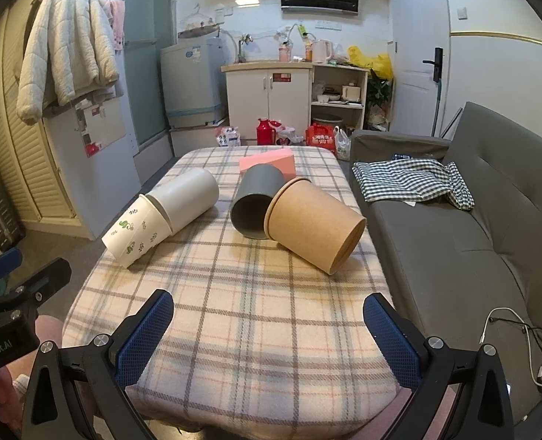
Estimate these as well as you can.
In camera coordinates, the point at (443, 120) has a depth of 98.1 cm.
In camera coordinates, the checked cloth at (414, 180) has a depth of 78.5 cm.
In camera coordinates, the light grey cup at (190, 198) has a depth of 30.4 cm.
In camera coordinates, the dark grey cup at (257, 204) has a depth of 30.0 cm.
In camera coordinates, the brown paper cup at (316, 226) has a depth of 21.8 cm.
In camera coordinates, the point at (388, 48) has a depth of 152.4 cm.
